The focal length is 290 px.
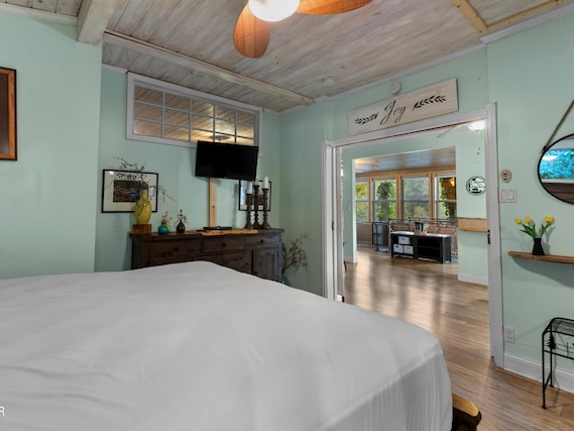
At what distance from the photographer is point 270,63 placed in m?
2.72

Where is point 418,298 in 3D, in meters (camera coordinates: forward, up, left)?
(3.98, -1.13, -1.79)

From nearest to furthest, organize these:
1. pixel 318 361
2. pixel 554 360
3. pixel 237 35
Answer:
1. pixel 318 361
2. pixel 237 35
3. pixel 554 360

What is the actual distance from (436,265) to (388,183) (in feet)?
12.5

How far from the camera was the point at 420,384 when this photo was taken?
0.85 m

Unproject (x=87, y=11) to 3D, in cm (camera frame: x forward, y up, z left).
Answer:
(180, 128, 126)

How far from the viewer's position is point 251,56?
1862mm

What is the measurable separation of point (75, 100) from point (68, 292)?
1.55 meters

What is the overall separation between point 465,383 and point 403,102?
246cm

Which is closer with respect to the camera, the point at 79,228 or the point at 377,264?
the point at 79,228

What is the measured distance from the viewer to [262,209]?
393 cm

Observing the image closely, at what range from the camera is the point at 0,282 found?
1.38 m

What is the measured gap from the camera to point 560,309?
6.60ft

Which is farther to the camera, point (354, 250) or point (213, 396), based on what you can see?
point (354, 250)

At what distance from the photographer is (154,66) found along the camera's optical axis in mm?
2763

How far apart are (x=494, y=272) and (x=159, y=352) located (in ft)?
8.28

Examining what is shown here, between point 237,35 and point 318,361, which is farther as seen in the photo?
point 237,35

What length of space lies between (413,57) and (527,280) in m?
2.06

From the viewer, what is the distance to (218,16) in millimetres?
2047

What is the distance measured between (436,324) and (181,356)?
309cm

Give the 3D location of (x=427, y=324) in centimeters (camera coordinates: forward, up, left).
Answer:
(307, -115, -148)

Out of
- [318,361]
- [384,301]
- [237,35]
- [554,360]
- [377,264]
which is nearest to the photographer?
[318,361]

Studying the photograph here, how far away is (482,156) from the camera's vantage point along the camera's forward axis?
5.06m
